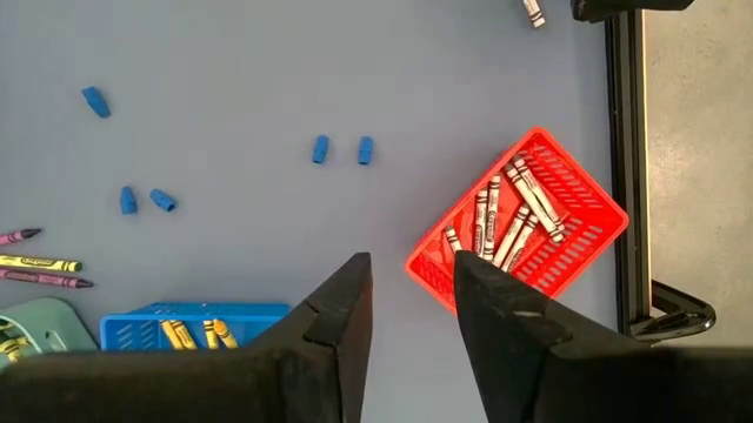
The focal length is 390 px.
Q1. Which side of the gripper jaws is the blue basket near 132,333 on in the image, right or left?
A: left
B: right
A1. A

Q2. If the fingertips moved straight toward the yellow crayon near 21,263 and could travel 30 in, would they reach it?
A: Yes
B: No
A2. A

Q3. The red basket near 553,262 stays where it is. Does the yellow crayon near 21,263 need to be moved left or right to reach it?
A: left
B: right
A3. B

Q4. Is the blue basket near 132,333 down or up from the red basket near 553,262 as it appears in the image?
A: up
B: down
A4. B

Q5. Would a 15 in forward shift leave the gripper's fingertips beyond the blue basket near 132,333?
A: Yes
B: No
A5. A

